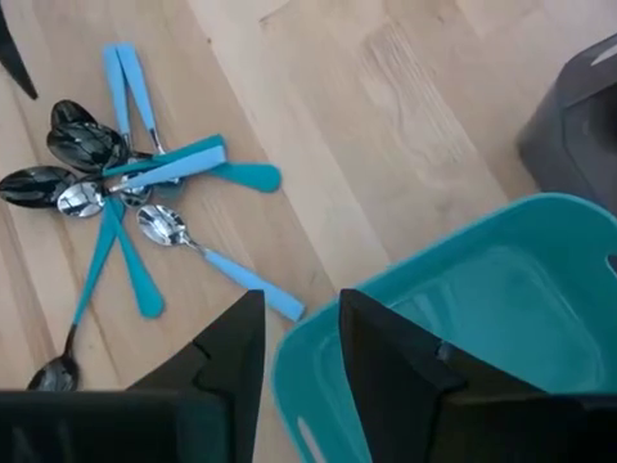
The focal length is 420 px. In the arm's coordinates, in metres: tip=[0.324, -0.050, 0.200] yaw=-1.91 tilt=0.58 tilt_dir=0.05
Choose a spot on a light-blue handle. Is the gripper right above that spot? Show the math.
Light-blue handle: pixel (279, 297)
Spot straight below the gripper: (341, 307)
Offset right in the image ≈ -0.045 m
Offset up in the image ≈ 0.007 m
Image right, in the arm's axes = (cos(yaw), sin(yaw)) = (cos(-1.91), sin(-1.91)) = (-0.333, -0.943)
Image up, in the arm's axes = (-sin(yaw), cos(yaw)) = (0.943, -0.333)
Move = offset right × image right + offset up × image up = -0.045 × (-0.333, -0.943) + 0.007 × (0.943, -0.333) = (0.022, 0.040) m
Goal = tip + move = (0.324, -0.050) + (0.022, 0.040) = (0.346, -0.010) m
Distance to move = √(0.022² + 0.040²) = 0.046 m
Lined up (within 0.02 m)? 0.046 ≥ 0.02, so no
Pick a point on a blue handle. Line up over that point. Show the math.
Blue handle: pixel (113, 72)
Spot straight below the gripper: (341, 307)
Offset right in the image ≈ -0.196 m
Offset up in the image ≈ 0.209 m
Image right, in the arm's axes = (cos(yaw), sin(yaw)) = (cos(-1.91), sin(-1.91)) = (-0.333, -0.943)
Image up, in the arm's axes = (-sin(yaw), cos(yaw)) = (0.943, -0.333)
Move = offset right × image right + offset up × image up = -0.196 × (-0.333, -0.943) + 0.209 × (0.943, -0.333) = (0.262, 0.115) m
Goal = tip + move = (0.324, -0.050) + (0.262, 0.115) = (0.586, 0.065) m
Distance to move = √(0.262² + 0.115²) = 0.286 m
Lined up already (within 0.02 m)? 0.286 ≥ 0.02, so no
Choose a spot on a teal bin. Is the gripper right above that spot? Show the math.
Teal bin: pixel (513, 290)
Spot straight below the gripper: (341, 307)
Offset right in the image ≈ 0.118 m
Offset up in the image ≈ 0.012 m
Image right, in the arm's axes = (cos(yaw), sin(yaw)) = (cos(-1.91), sin(-1.91)) = (-0.333, -0.943)
Image up, in the arm's axes = (-sin(yaw), cos(yaw)) = (0.943, -0.333)
Move = offset right × image right + offset up × image up = 0.118 × (-0.333, -0.943) + 0.012 × (0.943, -0.333) = (-0.028, -0.115) m
Goal = tip + move = (0.324, -0.050) + (-0.028, -0.115) = (0.296, -0.165) m
Distance to move = √((-0.028)² + (-0.115)²) = 0.118 m
Lined up (within 0.02 m)? 0.118 ≥ 0.02, so no
